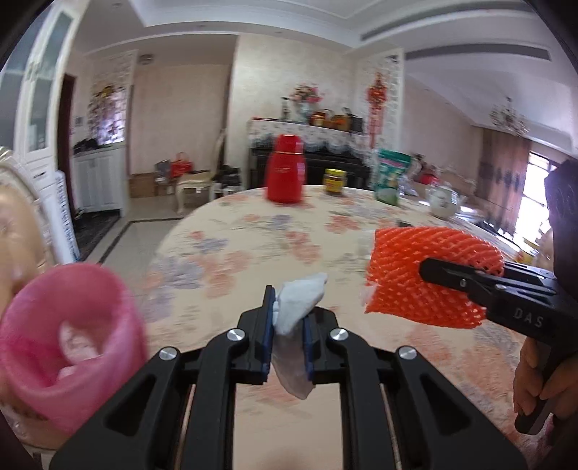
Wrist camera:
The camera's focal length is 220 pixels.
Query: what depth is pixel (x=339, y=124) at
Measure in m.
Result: Roughly 2.56 metres
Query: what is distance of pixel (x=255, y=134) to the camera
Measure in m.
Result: Roughly 2.28 metres
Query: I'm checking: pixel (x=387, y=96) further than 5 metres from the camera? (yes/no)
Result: No
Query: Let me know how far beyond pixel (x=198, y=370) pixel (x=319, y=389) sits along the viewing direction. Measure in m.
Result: Roughly 0.12 metres
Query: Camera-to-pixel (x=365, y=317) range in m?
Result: Roughly 0.28 metres
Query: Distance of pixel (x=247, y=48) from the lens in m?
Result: Roughly 2.04 metres
